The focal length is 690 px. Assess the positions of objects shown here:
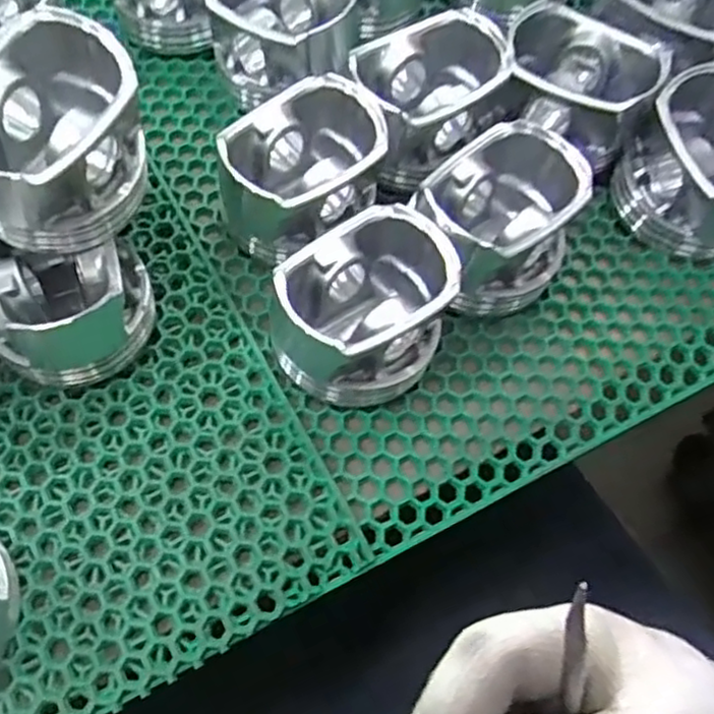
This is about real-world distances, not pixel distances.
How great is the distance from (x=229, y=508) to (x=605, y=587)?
323mm

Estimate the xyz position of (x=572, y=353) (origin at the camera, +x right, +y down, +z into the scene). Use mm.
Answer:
(99, 1, 341)

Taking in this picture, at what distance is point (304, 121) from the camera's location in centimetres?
34.8

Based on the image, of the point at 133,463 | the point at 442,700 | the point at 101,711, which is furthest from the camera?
the point at 133,463

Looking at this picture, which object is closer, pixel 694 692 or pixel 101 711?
pixel 694 692

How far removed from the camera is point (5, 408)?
0.294 m

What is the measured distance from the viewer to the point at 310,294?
0.309 metres

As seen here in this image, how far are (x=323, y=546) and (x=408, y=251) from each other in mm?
137

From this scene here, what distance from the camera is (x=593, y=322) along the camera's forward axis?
351 mm

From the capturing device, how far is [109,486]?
28.4 centimetres

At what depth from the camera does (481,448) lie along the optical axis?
314 mm

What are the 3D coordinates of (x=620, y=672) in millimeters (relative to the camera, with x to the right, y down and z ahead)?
(78, 94, 203)

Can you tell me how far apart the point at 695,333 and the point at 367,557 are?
19.4cm

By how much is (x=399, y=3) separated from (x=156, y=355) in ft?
0.840

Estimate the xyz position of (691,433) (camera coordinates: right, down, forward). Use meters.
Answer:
(0.439, 0.109, 0.971)

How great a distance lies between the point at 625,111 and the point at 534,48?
0.074 metres

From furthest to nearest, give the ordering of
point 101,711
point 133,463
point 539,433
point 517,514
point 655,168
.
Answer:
1. point 517,514
2. point 655,168
3. point 539,433
4. point 133,463
5. point 101,711

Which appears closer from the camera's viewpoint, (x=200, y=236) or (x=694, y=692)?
(x=694, y=692)

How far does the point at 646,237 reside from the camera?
1.231 feet

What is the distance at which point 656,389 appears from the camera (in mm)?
342

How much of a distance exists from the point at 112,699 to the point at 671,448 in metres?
0.910

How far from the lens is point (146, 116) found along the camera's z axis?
389 millimetres

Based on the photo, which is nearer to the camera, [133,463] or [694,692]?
[694,692]
